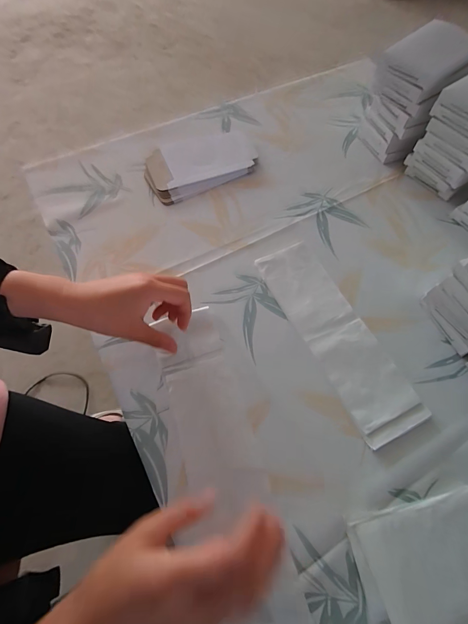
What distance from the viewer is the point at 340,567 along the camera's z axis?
0.913 ft

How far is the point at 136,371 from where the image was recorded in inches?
14.21

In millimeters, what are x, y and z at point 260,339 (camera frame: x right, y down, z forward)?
(33, 34, 382)

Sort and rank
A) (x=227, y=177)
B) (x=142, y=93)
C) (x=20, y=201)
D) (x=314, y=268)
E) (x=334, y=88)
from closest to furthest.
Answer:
(x=314, y=268) → (x=227, y=177) → (x=334, y=88) → (x=20, y=201) → (x=142, y=93)

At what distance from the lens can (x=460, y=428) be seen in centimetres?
33.1

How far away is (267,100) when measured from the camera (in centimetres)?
63.9

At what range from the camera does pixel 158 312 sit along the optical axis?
371 millimetres

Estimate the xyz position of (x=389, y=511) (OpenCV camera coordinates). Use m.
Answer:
(0.150, 0.193, 0.295)

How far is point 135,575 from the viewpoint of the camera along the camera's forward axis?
0.199m

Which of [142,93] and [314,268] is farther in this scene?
[142,93]

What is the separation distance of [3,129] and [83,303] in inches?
65.65

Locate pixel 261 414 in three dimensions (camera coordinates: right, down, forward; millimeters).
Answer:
(31, 114, 341)

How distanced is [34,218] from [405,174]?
1280mm

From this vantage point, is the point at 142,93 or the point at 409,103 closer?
the point at 409,103

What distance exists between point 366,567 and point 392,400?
0.519 ft

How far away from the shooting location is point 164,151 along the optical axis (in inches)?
21.05

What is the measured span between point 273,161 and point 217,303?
315 mm

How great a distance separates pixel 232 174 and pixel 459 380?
440 millimetres

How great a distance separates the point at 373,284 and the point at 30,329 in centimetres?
42.4

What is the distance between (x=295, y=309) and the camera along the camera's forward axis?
39.8 cm

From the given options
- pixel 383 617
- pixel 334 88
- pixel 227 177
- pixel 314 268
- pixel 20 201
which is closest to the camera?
pixel 383 617

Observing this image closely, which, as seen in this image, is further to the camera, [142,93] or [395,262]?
[142,93]

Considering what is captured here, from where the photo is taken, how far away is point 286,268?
42.4 cm
